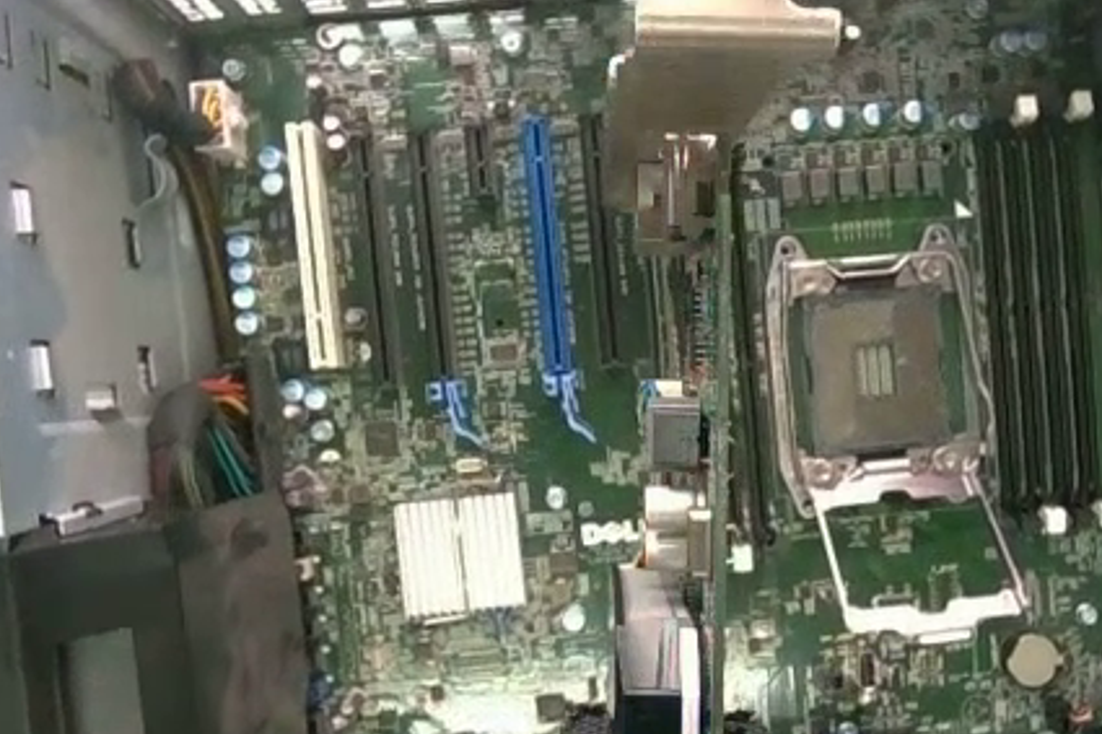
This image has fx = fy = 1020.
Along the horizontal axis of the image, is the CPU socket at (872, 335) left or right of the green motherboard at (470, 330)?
right
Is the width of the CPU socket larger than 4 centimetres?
yes
